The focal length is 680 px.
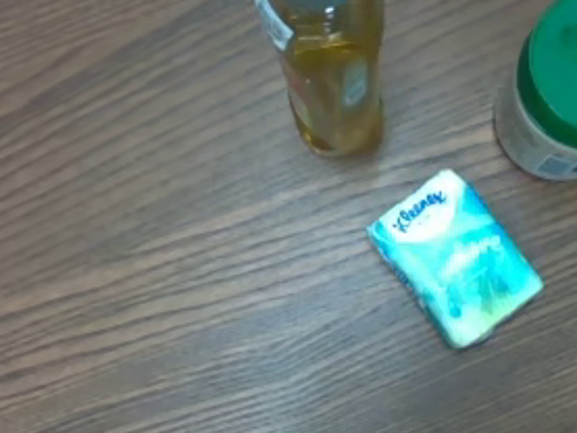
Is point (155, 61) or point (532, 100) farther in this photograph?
point (155, 61)

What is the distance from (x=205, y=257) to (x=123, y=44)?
0.127 meters

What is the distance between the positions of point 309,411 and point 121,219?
141 mm

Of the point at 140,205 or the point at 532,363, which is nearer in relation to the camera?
the point at 532,363

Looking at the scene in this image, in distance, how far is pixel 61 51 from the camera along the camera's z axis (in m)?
0.390

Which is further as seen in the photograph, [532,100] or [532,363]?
[532,363]

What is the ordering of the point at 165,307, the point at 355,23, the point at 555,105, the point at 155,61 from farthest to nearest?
the point at 155,61 → the point at 165,307 → the point at 555,105 → the point at 355,23

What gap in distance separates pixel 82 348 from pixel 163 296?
0.050 metres

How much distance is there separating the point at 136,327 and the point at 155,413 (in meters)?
0.045

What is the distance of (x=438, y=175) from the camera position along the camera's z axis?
325 mm

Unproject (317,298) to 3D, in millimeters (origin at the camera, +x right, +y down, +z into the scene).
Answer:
(16, 43, 348)

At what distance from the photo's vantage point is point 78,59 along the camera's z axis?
1.272 feet

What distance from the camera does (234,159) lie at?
36.6 centimetres

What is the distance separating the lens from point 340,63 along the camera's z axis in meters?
0.249

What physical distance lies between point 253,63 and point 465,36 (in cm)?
11.5

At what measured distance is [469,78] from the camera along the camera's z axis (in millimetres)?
358

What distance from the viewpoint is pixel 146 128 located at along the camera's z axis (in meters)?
0.376

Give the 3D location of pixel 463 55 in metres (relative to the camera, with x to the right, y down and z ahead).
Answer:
(0.094, -0.086, 0.360)

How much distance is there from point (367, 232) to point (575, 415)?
13.9 centimetres

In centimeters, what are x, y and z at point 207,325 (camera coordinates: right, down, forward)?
(-4.1, 5.7, 35.2)

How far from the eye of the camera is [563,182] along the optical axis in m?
0.342

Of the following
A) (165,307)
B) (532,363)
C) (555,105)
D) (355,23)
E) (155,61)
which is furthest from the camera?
(155,61)

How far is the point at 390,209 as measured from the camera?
324 millimetres
